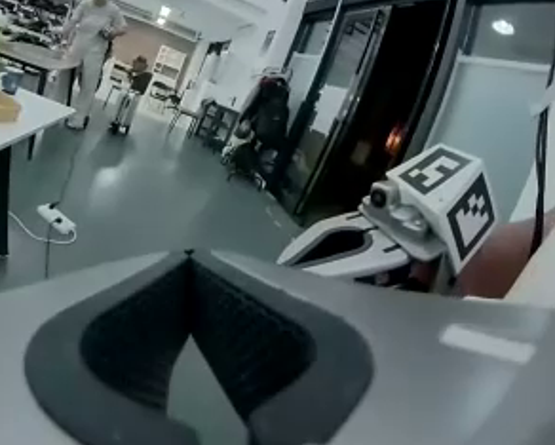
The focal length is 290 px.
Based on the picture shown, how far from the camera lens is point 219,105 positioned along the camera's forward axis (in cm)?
417.2

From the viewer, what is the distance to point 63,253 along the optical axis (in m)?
1.229

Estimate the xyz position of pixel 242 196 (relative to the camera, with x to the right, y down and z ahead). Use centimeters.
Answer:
(-37.7, -27.1, 321.0)

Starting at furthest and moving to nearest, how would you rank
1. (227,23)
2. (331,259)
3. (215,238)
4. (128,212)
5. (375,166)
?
(227,23)
(375,166)
(215,238)
(128,212)
(331,259)

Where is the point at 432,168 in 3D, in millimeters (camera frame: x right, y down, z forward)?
(135, -39, 249)

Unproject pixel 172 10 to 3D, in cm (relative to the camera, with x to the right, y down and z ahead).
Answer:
(-169.2, -362.6, 380.2)

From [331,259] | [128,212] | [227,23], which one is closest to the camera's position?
[331,259]

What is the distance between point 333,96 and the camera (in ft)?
9.898

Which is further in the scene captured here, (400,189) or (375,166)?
(375,166)

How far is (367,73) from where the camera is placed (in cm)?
262.1

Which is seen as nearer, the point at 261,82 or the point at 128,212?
the point at 128,212

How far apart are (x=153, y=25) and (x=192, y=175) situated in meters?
3.226

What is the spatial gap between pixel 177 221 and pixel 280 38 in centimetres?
307.3

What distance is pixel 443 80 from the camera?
1.964m

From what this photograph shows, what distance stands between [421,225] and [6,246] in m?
1.434

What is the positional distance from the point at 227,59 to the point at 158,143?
220.0 cm

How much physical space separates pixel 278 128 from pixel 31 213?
102.54 inches

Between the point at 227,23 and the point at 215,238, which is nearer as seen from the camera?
the point at 215,238

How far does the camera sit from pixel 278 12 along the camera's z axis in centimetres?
359.3

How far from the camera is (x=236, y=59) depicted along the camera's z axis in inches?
173.79

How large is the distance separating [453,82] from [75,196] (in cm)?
285.6

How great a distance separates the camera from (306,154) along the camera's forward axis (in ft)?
10.816

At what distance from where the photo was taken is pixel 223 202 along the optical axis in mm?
2826
